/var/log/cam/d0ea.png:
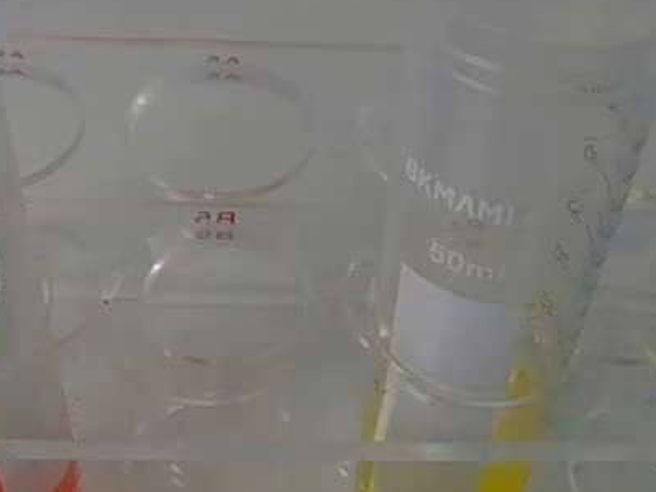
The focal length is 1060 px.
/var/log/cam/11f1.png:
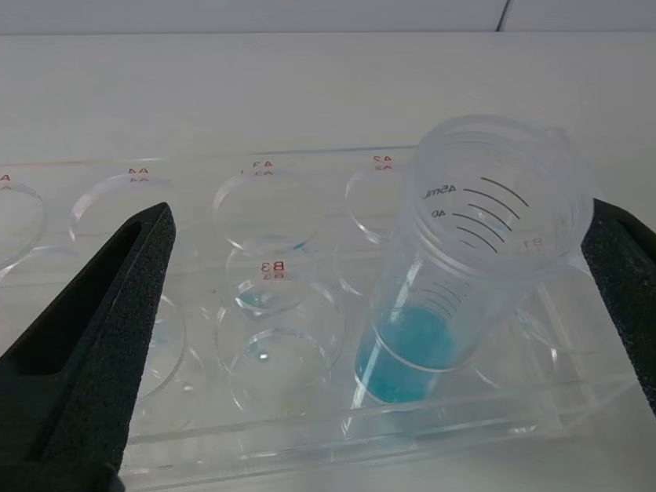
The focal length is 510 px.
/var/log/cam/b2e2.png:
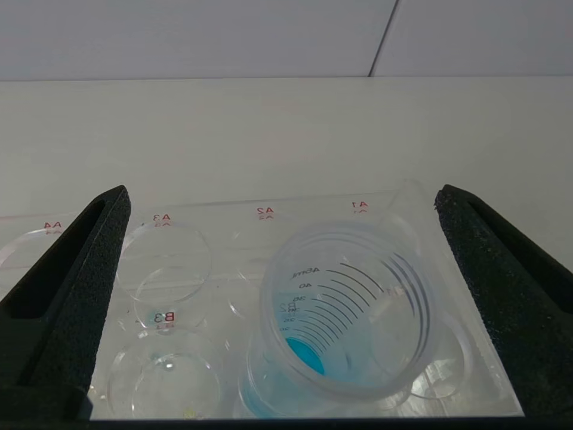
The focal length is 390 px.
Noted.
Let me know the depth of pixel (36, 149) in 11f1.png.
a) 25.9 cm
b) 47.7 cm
a
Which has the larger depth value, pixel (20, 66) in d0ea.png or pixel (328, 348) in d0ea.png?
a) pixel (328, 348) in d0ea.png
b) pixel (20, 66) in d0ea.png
b
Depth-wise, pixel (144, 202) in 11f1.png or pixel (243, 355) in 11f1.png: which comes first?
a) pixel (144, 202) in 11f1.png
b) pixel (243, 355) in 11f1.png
b
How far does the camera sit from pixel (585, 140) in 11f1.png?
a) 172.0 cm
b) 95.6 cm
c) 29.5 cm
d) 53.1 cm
c
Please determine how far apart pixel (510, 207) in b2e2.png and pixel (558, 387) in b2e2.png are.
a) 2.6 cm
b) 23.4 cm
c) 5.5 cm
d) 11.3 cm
b
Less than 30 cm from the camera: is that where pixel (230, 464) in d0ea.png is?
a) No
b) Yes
b
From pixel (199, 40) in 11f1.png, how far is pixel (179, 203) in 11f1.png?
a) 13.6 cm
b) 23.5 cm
a
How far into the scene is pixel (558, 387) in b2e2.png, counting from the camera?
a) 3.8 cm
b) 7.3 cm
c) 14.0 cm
b
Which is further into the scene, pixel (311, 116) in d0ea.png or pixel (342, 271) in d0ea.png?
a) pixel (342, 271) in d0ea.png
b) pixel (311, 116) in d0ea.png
b
